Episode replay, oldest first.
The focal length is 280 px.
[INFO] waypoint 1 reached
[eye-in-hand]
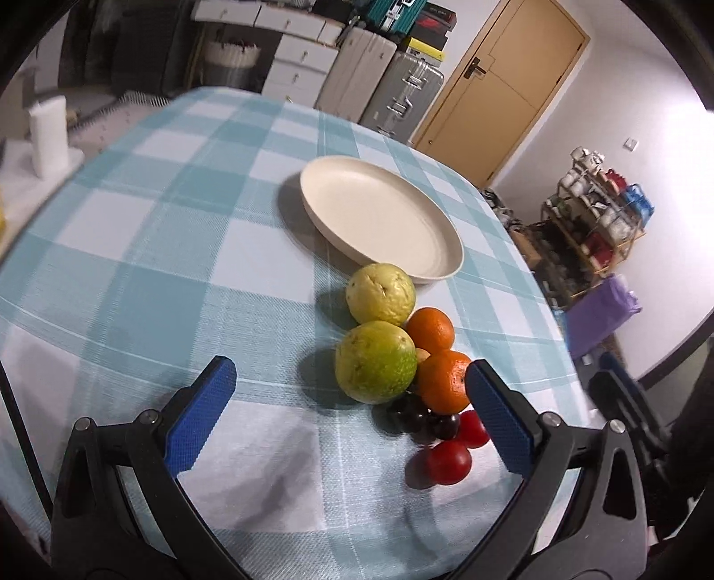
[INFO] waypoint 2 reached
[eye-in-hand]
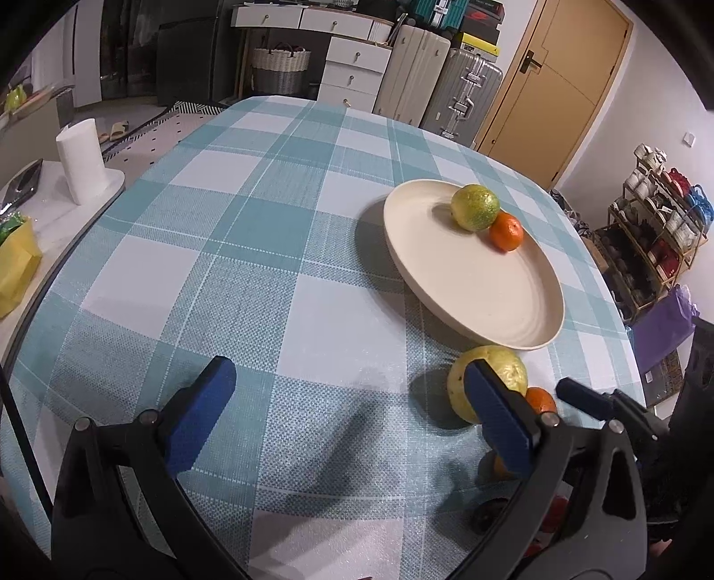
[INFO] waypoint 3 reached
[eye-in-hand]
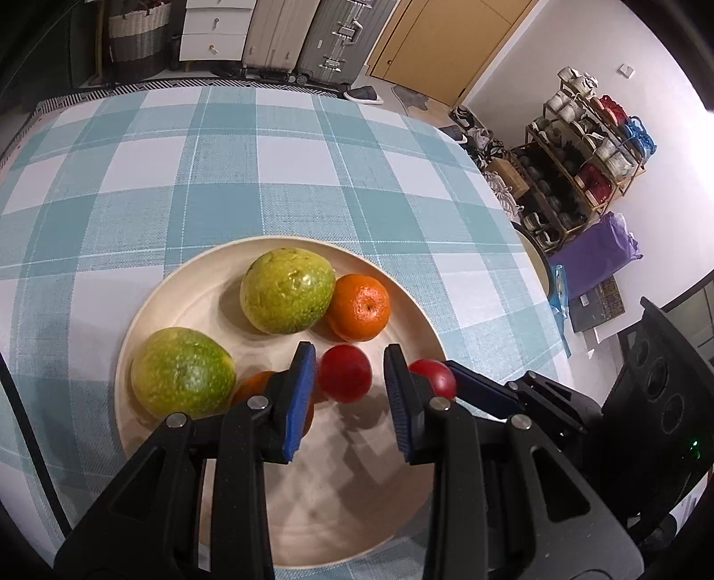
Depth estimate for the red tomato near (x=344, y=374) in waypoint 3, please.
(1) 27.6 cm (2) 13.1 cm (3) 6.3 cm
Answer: 2
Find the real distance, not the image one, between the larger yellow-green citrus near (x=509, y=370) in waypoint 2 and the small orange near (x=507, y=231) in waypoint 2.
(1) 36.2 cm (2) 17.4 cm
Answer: 2
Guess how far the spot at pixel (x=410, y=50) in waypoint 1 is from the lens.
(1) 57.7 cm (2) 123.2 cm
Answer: 2
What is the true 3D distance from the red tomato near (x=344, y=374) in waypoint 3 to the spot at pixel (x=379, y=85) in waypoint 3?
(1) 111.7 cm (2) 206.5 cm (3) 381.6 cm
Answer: 2
